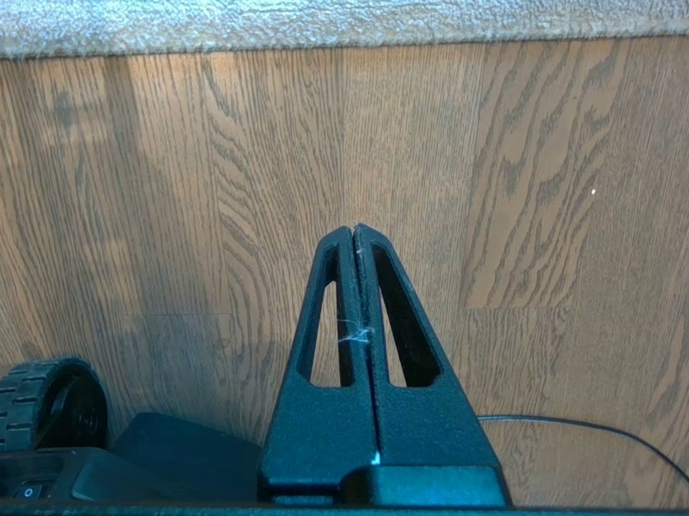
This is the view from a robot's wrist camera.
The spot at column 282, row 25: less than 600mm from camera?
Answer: yes
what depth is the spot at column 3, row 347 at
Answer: 518mm
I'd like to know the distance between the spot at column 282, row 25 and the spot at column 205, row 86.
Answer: 88mm
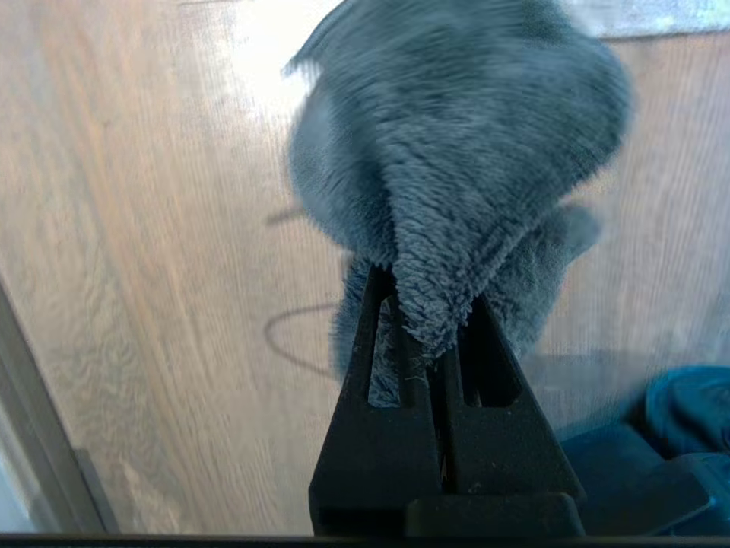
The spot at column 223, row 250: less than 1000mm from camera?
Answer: yes
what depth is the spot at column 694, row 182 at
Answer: 456mm
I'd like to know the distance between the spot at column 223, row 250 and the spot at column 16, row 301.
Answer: 239mm
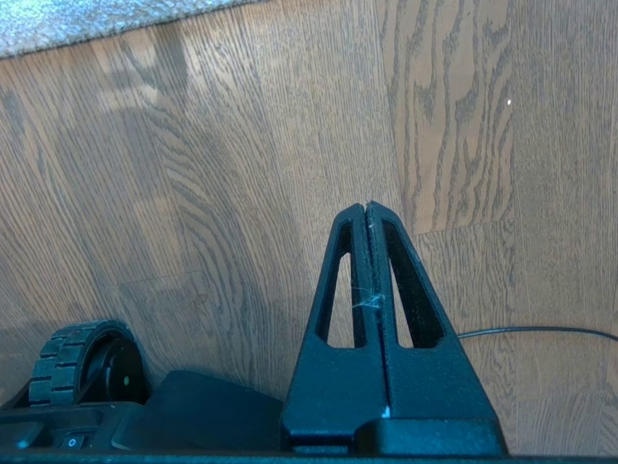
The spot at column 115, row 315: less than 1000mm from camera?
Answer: yes
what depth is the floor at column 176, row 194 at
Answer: 479mm
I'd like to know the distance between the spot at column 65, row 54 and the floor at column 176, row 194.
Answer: 172mm
